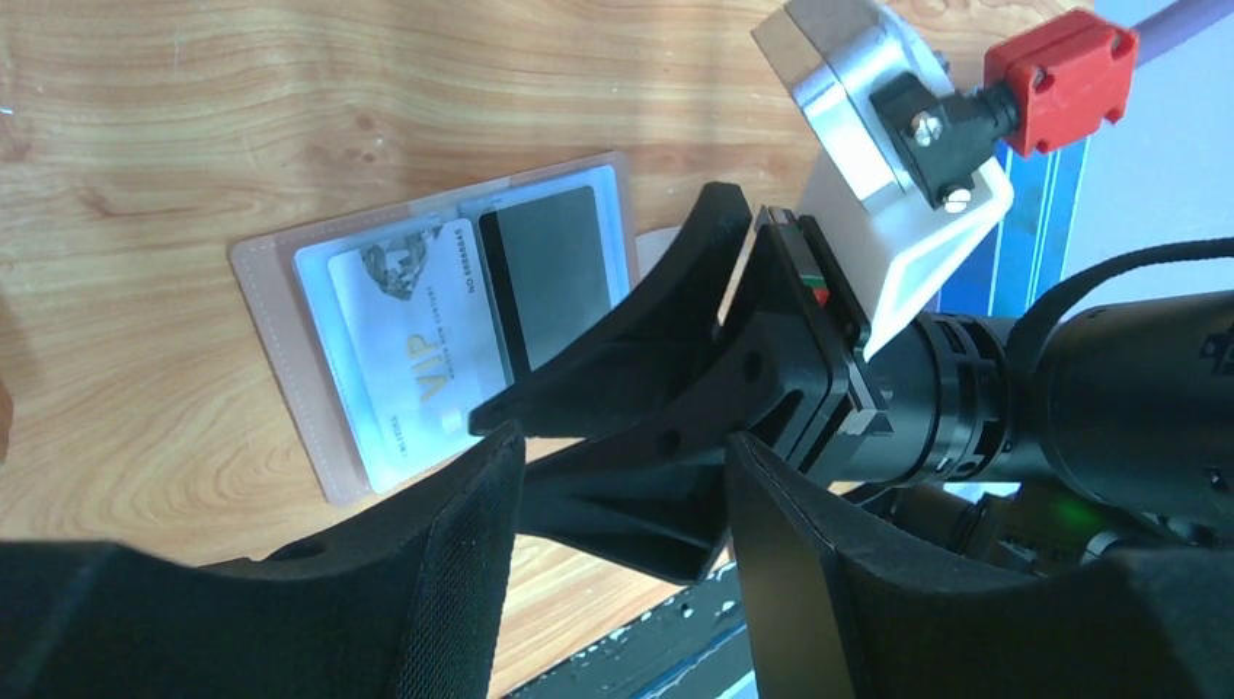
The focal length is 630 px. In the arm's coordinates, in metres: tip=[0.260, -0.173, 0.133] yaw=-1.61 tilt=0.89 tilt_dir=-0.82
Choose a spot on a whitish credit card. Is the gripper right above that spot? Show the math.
Whitish credit card: at (409, 283)
Spot straight below the gripper: (418, 330)
Offset right in the picture ≈ -0.002 m
Offset up in the picture ≈ 0.018 m
Picture right, in the arm's axes = (cos(yaw), sin(yaw)) = (cos(-1.61), sin(-1.61)) = (-0.039, -0.999)
Picture up, in the arm's axes = (-sin(yaw), cos(yaw)) = (0.999, -0.039)
Move = offset right · picture right + offset up · picture up = -0.002 · (-0.039, -0.999) + 0.018 · (0.999, -0.039) = (0.018, 0.001) m
Goal = tip + move = (0.260, -0.173) + (0.018, 0.001) = (0.278, -0.172) m
Distance to move = √(0.018² + 0.001²) = 0.018 m
Lined up (within 0.02 m)? 0.018 < 0.02, so yes
